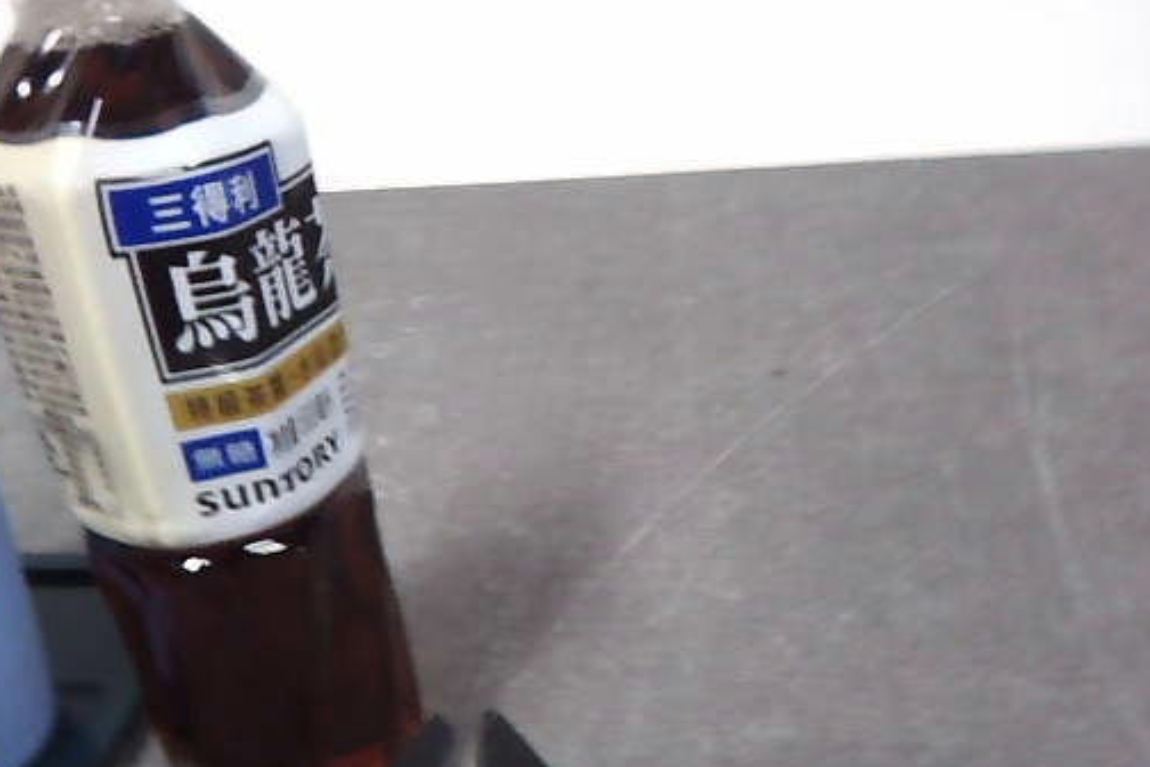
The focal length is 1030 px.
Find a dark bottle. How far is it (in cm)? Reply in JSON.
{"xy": [135, 190], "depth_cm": 15.7}
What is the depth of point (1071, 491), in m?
0.344
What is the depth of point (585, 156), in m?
0.672
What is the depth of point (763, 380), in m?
0.428
